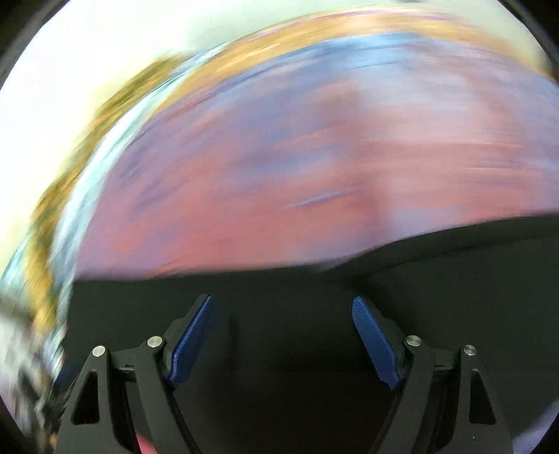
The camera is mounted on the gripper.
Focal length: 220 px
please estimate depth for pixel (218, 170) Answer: Around 17.8 cm.
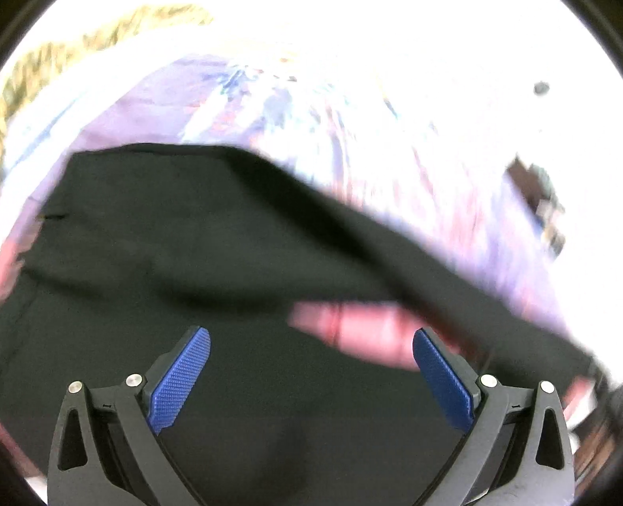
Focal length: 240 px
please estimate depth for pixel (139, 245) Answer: Around 17.0 cm.
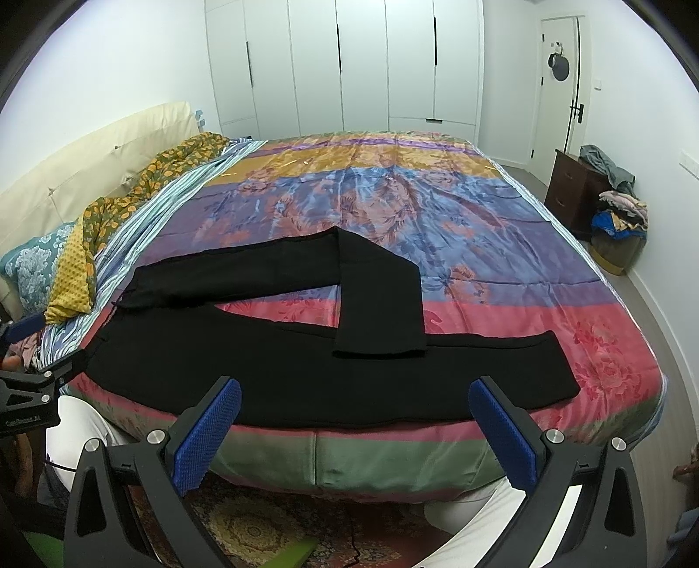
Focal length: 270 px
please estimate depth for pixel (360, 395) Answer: Around 31.9 cm.
